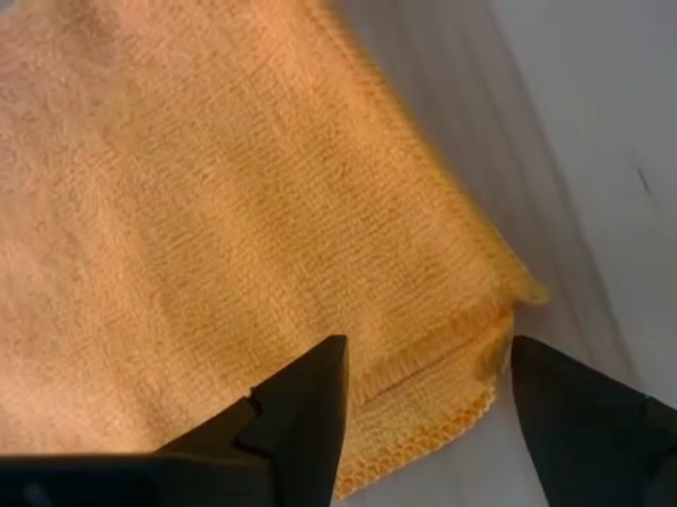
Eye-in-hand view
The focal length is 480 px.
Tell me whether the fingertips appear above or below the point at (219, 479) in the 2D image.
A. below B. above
B

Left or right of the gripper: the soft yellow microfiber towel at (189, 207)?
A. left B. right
A

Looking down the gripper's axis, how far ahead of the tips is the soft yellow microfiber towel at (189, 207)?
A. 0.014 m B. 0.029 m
B

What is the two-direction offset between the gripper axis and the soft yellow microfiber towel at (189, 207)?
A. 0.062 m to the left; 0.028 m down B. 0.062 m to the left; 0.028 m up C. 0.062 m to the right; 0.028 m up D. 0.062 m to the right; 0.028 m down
B

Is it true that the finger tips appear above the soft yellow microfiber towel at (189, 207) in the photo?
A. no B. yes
A

